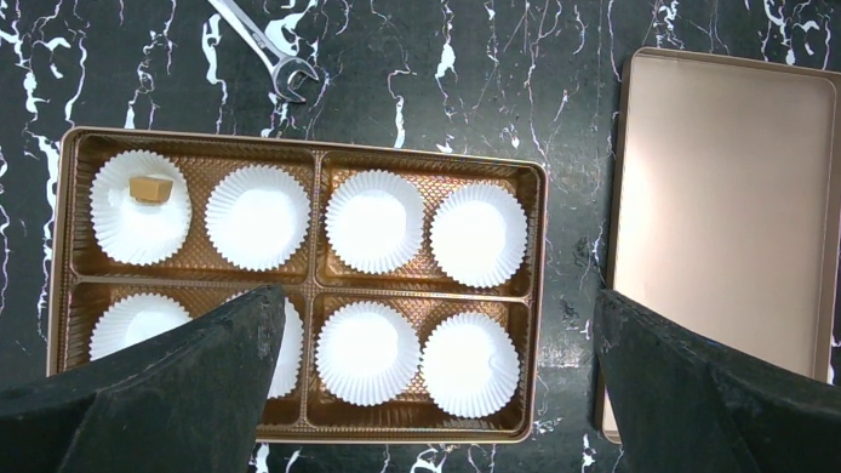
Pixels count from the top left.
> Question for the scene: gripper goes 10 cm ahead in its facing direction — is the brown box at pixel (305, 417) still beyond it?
No.
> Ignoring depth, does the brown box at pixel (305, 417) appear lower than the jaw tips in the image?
Yes.
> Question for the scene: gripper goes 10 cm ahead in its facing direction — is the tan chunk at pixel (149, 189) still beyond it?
Yes.
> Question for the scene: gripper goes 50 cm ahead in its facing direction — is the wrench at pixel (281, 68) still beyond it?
No.
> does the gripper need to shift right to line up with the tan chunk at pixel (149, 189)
No.
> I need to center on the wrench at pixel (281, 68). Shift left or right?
Hmm, left.
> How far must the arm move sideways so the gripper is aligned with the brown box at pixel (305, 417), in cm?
Around 9.3 cm left.
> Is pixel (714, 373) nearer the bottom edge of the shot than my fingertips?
Yes.
